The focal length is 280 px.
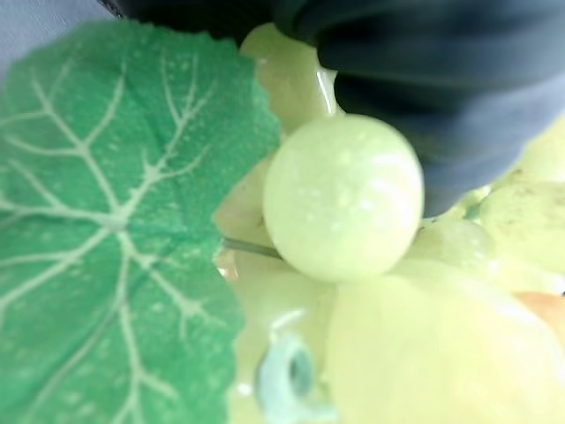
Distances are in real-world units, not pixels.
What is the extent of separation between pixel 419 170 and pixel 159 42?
0.073 m

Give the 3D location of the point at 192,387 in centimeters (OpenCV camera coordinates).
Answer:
(-1.5, 2.6, 4.5)

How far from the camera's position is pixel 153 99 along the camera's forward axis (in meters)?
0.066

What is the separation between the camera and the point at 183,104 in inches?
2.67

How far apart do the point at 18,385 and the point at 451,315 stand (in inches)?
3.10

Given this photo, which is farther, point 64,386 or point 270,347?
point 270,347

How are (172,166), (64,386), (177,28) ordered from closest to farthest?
(64,386) < (172,166) < (177,28)

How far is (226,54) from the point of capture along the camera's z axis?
0.238ft

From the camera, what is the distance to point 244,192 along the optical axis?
76mm

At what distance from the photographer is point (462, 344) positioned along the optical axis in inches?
2.38

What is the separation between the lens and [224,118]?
0.070m

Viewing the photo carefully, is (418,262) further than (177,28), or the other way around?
(177,28)

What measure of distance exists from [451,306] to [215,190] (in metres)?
0.062

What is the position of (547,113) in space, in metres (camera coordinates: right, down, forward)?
(0.054, -0.024, 0.057)

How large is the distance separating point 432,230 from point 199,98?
0.087 meters

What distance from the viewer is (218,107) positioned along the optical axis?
70mm

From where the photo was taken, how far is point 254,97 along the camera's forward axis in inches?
2.90

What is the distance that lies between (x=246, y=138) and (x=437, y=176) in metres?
0.050

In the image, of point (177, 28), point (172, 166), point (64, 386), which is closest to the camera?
point (64, 386)

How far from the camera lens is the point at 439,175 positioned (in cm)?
7.1

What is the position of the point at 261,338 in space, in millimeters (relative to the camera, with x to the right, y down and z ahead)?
(-6, 26, 65)

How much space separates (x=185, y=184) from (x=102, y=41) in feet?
0.135
